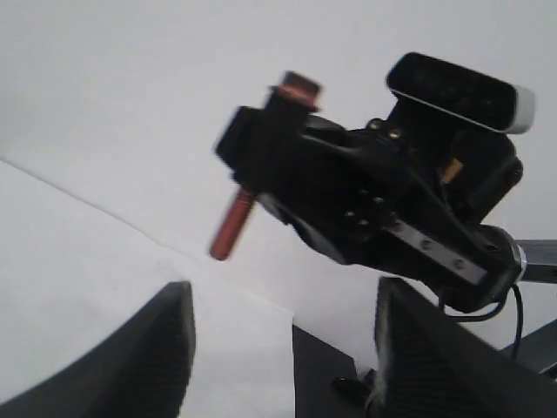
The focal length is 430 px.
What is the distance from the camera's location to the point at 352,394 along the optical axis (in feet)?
2.206

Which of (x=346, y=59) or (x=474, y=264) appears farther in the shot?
(x=346, y=59)

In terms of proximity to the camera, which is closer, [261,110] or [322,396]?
[261,110]

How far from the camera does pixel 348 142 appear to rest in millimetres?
212

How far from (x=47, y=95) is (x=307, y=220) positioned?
24.40 inches

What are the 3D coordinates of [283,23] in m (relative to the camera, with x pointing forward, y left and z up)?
(0.623, -0.006, 0.242)

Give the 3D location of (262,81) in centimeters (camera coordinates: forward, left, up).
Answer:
(65.0, 2.5, 16.5)

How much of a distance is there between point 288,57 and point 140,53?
0.223m

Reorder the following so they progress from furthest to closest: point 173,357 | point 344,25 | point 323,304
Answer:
point 323,304 > point 344,25 > point 173,357

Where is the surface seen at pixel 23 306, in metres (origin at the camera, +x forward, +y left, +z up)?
(0.475, 0.280, -0.127)

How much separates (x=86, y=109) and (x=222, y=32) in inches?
9.74

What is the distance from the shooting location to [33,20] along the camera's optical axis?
0.647 metres

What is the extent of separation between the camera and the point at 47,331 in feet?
1.529

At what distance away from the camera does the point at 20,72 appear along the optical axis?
2.202ft

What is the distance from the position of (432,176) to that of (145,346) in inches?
7.21

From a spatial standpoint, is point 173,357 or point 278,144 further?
point 278,144

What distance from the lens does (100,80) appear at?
0.666 m

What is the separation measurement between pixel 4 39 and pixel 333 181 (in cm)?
66.8

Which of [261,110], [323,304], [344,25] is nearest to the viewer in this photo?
[261,110]

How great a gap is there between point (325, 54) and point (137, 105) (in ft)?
0.983

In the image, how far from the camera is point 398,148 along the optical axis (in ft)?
0.746

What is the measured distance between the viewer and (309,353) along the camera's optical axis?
2.350ft

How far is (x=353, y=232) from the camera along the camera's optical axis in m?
0.216
